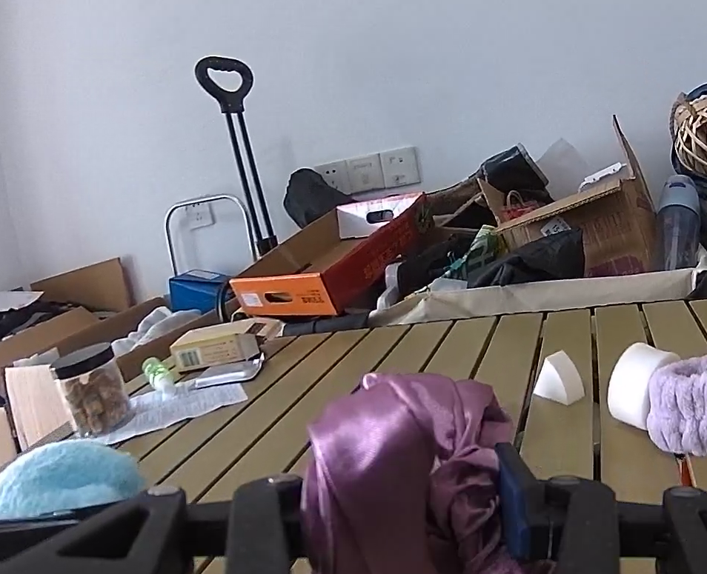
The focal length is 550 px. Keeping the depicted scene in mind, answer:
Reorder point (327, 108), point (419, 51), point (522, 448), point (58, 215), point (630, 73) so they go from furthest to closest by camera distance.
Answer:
point (58, 215)
point (327, 108)
point (419, 51)
point (630, 73)
point (522, 448)

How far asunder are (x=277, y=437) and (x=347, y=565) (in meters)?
0.411

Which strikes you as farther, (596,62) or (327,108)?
(327,108)

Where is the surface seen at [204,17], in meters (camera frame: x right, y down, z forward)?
(-0.429, -0.745, 1.363)

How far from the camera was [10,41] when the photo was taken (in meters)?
1.667

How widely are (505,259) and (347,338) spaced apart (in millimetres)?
241

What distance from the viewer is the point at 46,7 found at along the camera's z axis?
5.128 feet

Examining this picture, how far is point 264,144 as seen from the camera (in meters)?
1.400

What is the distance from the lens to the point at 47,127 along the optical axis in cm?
168.3

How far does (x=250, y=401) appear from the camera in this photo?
0.602 meters

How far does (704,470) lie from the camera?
0.283 metres

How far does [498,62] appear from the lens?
1128mm

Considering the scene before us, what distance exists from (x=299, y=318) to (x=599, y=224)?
50.4cm

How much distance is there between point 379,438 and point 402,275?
2.637 feet

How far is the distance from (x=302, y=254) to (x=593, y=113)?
69.0 cm

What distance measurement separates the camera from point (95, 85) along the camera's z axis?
61.32 inches

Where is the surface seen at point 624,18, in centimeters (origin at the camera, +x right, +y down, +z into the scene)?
(56.1, -59.7, 98.7)

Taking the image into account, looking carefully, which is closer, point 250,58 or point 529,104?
point 529,104

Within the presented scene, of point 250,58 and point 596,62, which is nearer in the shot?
point 596,62

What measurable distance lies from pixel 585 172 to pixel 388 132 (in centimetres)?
47.4

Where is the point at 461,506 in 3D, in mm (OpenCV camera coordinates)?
(23, 47, 111)

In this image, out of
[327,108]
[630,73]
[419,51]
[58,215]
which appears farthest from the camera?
[58,215]

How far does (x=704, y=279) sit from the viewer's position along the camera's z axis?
60.8 cm
